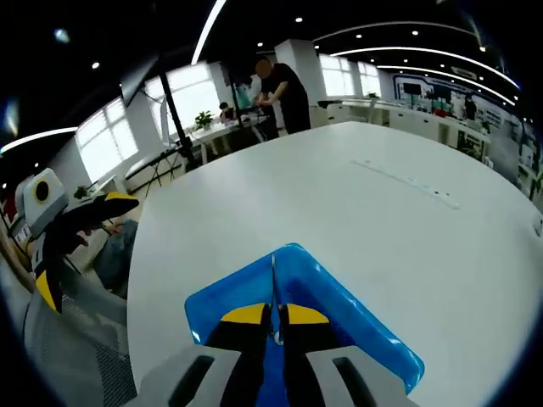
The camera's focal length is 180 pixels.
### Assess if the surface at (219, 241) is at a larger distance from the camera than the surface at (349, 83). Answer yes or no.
No

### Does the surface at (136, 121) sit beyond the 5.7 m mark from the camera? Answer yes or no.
No

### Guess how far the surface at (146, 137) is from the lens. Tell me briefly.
Roughly 3.056 m.

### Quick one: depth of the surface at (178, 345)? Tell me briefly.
0.142 m from the camera.

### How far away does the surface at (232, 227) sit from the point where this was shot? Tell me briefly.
It's 0.295 m away.

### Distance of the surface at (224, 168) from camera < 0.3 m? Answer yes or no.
No

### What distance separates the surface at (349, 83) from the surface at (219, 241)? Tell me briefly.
My estimate is 6.095 m.

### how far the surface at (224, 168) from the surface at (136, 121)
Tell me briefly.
4.206 m or so.

